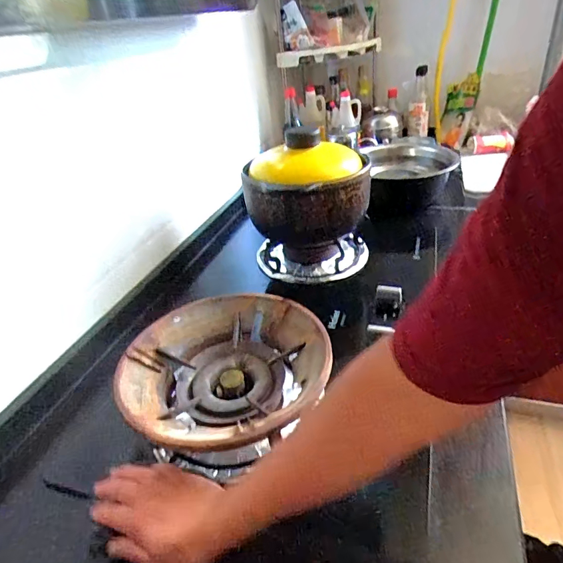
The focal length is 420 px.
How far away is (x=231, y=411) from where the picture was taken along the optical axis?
49.0 centimetres

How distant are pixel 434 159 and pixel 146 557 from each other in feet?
3.46

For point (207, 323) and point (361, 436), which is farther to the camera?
point (207, 323)

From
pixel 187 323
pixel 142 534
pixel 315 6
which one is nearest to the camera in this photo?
pixel 142 534

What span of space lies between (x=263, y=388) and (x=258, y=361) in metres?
0.05

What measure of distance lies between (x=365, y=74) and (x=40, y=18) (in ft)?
3.47

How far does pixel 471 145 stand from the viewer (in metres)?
1.30

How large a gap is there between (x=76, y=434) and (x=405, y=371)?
1.639ft

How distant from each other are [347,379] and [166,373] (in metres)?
0.28

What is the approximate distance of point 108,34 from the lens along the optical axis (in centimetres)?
66.3

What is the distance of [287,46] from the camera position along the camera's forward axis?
4.191ft

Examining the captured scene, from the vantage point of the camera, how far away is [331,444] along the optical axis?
13.12 inches

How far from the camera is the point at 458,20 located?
4.103ft

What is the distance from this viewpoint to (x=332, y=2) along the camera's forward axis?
48.56 inches

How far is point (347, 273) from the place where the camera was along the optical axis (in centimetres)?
78.8

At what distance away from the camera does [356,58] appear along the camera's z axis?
52.09 inches

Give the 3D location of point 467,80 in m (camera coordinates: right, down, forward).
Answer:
(0.606, -0.656, 1.361)

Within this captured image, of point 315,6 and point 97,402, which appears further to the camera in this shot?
point 315,6

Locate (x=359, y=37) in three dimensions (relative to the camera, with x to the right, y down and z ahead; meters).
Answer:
(0.236, -0.741, 1.270)

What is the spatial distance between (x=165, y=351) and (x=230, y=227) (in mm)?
532

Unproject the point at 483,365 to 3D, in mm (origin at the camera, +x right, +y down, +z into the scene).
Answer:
(118, 49, 245)

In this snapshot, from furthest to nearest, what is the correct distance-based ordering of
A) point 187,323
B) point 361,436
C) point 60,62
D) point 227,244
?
point 227,244 > point 60,62 > point 187,323 > point 361,436

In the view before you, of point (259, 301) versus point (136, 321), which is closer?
point (259, 301)
